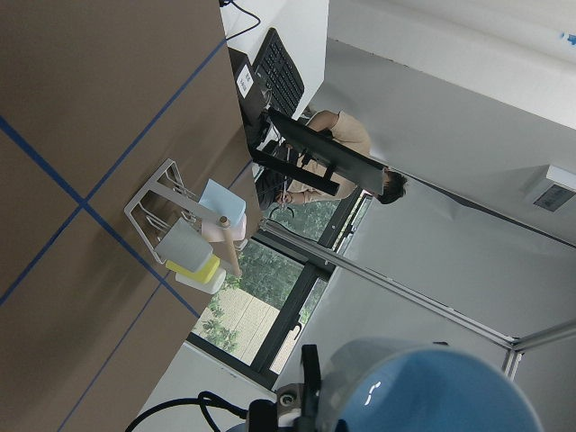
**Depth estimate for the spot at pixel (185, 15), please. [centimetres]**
Its depth is about 65.4 cm.

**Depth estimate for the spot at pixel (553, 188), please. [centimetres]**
Its depth is about 230.3 cm.

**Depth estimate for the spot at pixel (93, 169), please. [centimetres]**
Its depth is about 61.7 cm.

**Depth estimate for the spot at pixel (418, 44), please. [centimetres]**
Its depth is about 225.9 cm.

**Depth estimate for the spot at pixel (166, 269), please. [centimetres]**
Its depth is about 97.9 cm.

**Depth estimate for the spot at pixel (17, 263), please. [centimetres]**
Its depth is about 56.4 cm.

